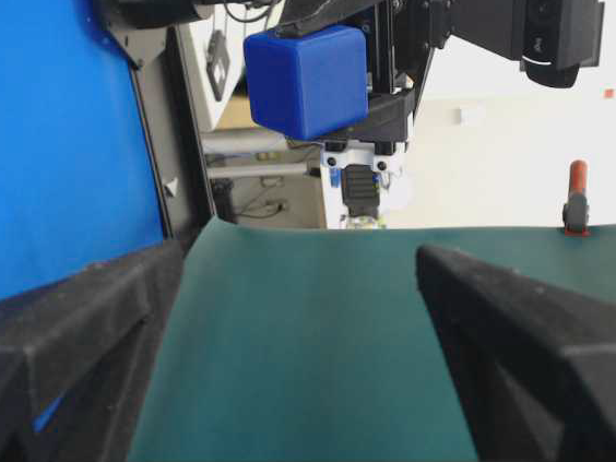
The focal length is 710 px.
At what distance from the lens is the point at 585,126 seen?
2962 mm

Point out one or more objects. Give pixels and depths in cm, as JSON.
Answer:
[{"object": "block", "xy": [304, 82], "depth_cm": 29.0}]

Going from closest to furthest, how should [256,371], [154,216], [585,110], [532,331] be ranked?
[532,331] → [256,371] → [154,216] → [585,110]

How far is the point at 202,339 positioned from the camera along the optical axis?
79.0 cm

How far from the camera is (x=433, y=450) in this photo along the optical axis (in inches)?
24.68

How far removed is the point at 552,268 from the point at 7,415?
826 millimetres

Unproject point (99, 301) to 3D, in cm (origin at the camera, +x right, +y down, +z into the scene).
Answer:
(-3.3, 1.1, 11.2)

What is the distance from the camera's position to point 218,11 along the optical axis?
1.226 m

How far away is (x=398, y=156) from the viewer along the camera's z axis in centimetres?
39.1

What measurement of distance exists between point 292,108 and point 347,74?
30mm

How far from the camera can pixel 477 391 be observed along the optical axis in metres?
0.134

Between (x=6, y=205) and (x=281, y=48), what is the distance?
350mm

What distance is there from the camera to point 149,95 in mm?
798

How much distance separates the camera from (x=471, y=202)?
3.083 m

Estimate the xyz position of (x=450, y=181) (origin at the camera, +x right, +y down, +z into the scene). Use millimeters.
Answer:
(620, -214, 3081)

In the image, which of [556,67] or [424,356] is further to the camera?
[424,356]

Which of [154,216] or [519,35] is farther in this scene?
[154,216]

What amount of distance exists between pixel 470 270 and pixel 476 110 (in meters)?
3.001
